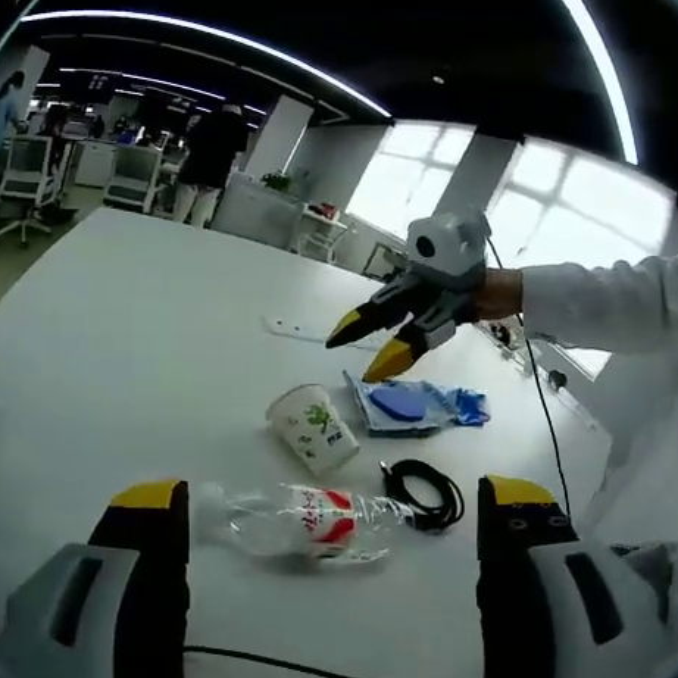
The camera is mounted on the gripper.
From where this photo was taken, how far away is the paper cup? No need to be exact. That's 28 cm.
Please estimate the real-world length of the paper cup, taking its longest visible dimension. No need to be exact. It comes to about 9 cm.
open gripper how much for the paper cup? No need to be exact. Around 6 cm, I'd say.
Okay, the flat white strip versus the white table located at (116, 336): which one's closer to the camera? The white table is closest.
